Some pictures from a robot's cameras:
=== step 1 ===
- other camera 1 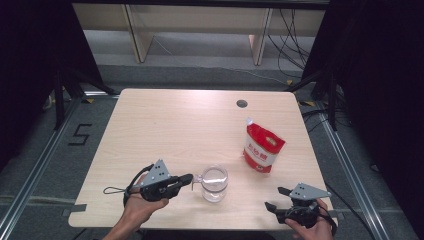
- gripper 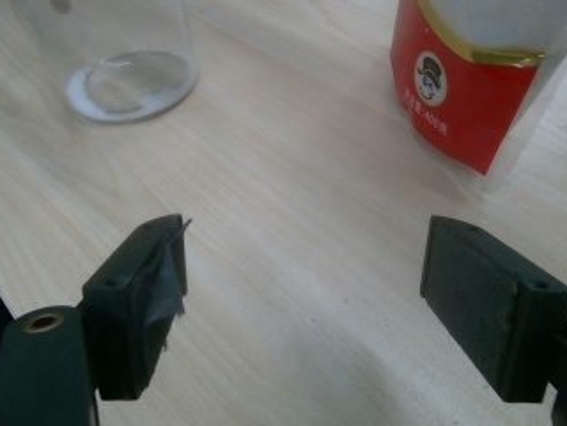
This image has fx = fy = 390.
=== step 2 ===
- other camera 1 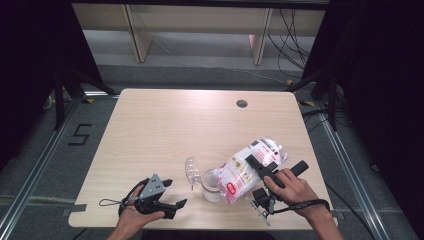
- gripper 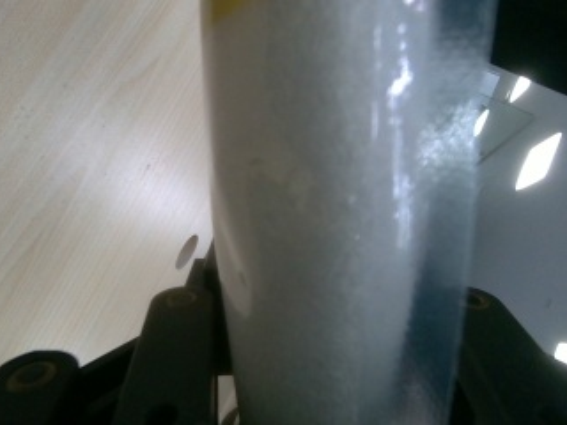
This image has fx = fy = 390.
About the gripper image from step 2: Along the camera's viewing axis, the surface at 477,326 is 70 mm out.
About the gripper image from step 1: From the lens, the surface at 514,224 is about 167 mm away.
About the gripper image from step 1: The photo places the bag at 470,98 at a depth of 153 mm.
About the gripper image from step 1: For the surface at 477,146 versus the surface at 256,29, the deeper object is the surface at 256,29.
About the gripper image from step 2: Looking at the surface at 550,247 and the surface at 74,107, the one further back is the surface at 550,247.
